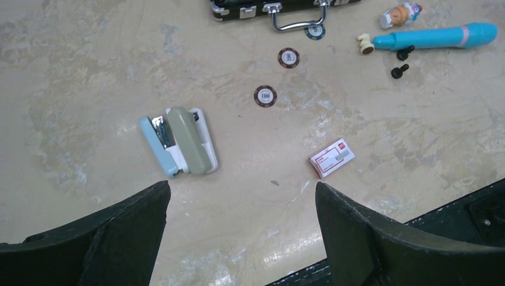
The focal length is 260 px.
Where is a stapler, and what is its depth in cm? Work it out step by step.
Pixel: (175, 133)
Endpoints: (168, 108), (188, 172)
Size in the image = sqrt((188 - 168)**2 + (172 - 108)**2) = 67 px
Physical size ~ 9.9 cm
Distance = focal length * physical size / size in the image = 260 * 9.9 / 67 = 38.4 cm
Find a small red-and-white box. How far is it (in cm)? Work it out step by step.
Pixel: (335, 155)
Endpoints: (314, 168), (348, 147)
Size in the image = sqrt((348 - 314)**2 + (168 - 147)**2) = 40 px
Physical size ~ 7.0 cm
Distance = focal length * physical size / size in the image = 260 * 7.0 / 40 = 45.5 cm
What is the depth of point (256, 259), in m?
0.40
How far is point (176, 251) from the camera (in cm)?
38.6
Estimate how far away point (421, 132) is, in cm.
46.5
